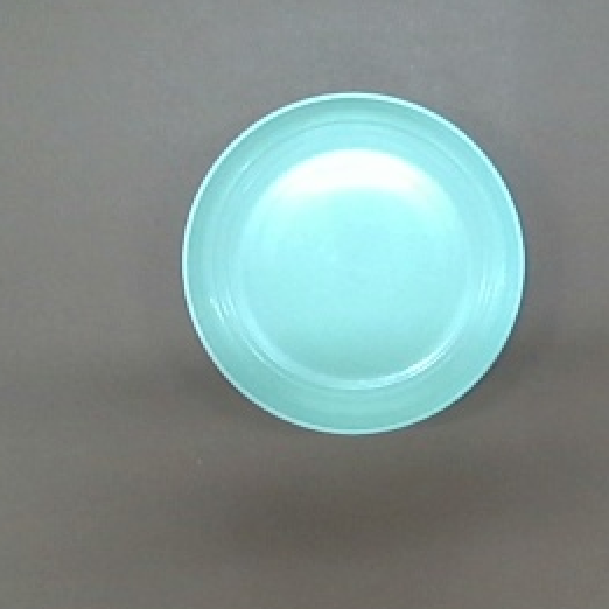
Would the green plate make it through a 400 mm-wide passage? Yes
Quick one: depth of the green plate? About 538 mm
